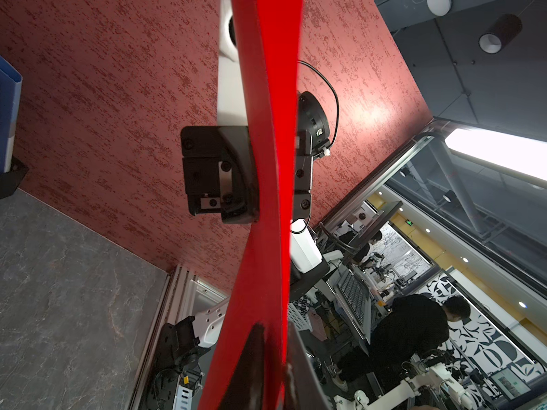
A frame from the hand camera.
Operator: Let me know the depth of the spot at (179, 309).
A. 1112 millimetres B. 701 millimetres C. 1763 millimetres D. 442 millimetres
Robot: B. 701 millimetres
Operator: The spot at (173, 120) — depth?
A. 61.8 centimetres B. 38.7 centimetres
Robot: A. 61.8 centimetres
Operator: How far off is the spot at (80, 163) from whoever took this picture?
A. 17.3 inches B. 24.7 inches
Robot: B. 24.7 inches
